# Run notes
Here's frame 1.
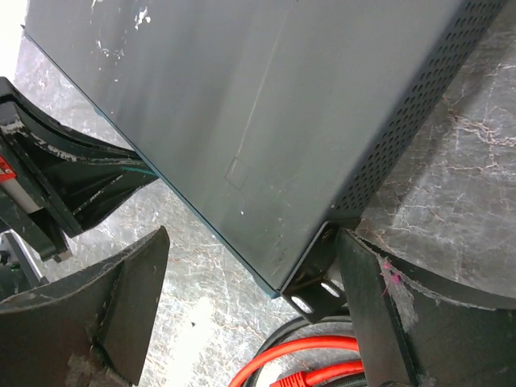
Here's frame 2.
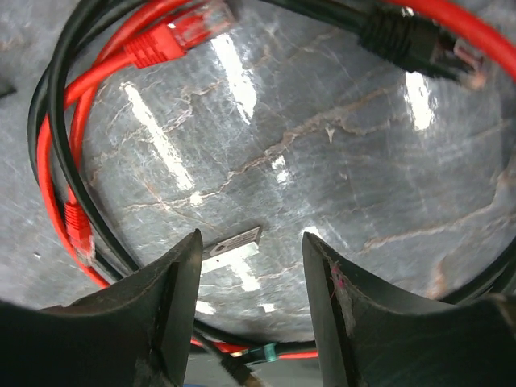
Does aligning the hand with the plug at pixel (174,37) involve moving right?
no
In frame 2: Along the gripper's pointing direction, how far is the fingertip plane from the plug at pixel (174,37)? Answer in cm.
3.7
